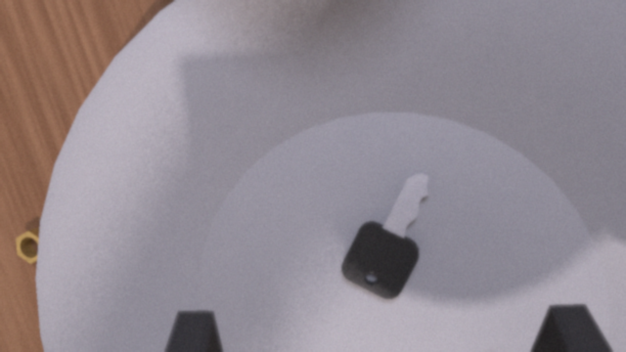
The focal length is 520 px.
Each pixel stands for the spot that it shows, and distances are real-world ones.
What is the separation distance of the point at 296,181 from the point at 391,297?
4.2 cm

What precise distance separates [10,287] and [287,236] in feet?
0.34

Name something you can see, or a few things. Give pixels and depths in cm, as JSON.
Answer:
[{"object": "nut", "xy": [26, 245], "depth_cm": 17.2}, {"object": "plate", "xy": [323, 147], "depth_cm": 14.5}, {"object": "key", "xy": [387, 244], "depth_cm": 14.2}]

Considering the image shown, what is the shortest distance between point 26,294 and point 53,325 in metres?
0.03

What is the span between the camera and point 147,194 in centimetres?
15.0

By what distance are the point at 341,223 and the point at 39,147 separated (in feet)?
0.33

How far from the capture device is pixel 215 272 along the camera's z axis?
158 mm

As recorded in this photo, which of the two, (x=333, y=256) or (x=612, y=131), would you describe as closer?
(x=612, y=131)

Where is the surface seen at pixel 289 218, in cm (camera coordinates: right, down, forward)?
(-0.7, 1.2, 15.0)

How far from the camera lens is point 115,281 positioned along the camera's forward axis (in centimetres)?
15.5

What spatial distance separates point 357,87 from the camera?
0.14 m

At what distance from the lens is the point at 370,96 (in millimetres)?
139

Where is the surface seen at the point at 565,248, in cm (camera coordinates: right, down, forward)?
(6.6, 1.9, 13.6)

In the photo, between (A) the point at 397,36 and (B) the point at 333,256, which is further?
(B) the point at 333,256

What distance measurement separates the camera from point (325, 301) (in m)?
0.15

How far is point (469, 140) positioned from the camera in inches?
5.40

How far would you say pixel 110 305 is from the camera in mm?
156
